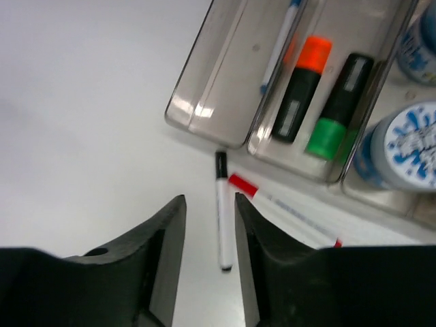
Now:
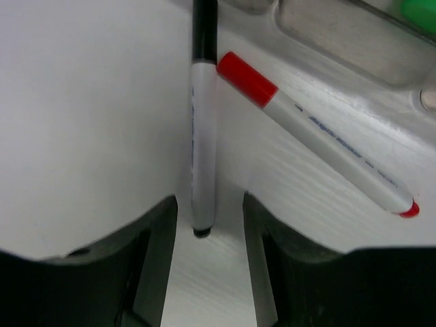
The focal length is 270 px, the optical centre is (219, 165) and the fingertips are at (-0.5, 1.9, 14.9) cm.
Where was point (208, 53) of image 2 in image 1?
[223, 174]
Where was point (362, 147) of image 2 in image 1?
[304, 214]
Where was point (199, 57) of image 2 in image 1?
[219, 177]
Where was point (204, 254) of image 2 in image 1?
[227, 285]
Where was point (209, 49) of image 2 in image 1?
[224, 173]
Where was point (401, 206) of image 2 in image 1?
[330, 244]
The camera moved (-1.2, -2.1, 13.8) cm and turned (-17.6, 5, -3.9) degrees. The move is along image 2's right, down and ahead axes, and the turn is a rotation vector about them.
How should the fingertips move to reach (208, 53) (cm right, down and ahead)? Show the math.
In image 1: (223, 174)
Lens distortion: small
With the camera's turn undone = (223, 174) rotated by (17.6, -5, 3.9) degrees = (201, 89)
Parallax in y = 89 - 53 = 36 px
Pixels from centre = 89 - 165 = -76 px
Depth = (focal length * move down - pixels from centre * move ahead) / parallax = (270 * (-2.1) - (-76) * 13.8) / 36 = (-567 - (-1048.8)) / 36 = 481.8 / 36 = 13.4 cm
Right of the camera = (x - centre x) * depth / focal length = (208 - 219) * 13.4 / 270 = -0.5 cm
Down from the camera = (y - centre y) * depth / focal length = (53 - 165) * 13.4 / 270 = -5.6 cm
From the fingertips = (right, down, depth) - fingertips = (-0.5, -5.6, 13.4) - (-0.5, 1.9, 14.9) = (0.0, -7.5, -1.5) cm
Would the fingertips close on that exact spot? no
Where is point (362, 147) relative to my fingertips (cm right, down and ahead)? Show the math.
In image 1: (304, 214)
Lens distortion: small
With the camera's turn undone = (304, 214) rotated by (17.6, -5, 3.9) degrees = (277, 135)
Parallax in x = 277 - 362 = -85 px
Pixels from centre = 277 - 219 = 58 px
Depth = (focal length * move right - pixels from centre * move ahead) / parallax = (270 * (-1.2) - 58 * 13.8) / (-85) = (-324 - 800.4) / (-85) = -1124.4 / (-85) = 13.2 cm
Right of the camera = (x - centre x) * depth / focal length = (362 - 219) * 13.2 / 270 = 7.0 cm
Down from the camera = (y - centre y) * depth / focal length = (147 - 165) * 13.2 / 270 = -0.9 cm
From the fingertips = (right, down, depth) - fingertips = (7.0, -0.9, 13.2) - (-0.5, 1.9, 14.9) = (7.5, -2.8, -1.7) cm
Would the fingertips close on that exact spot? no
